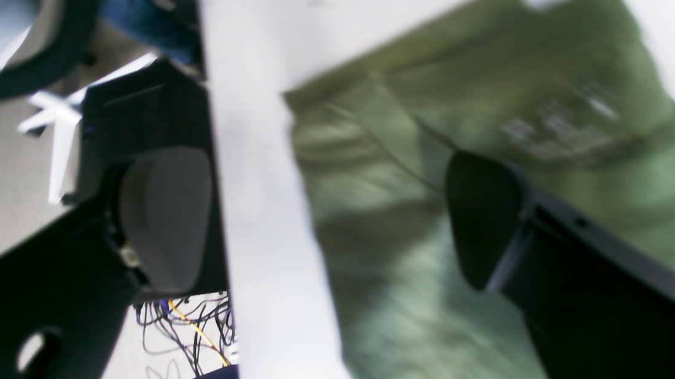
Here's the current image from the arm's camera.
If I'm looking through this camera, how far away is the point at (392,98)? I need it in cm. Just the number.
21.2

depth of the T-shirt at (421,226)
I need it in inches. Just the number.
7.7

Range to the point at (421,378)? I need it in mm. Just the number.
181

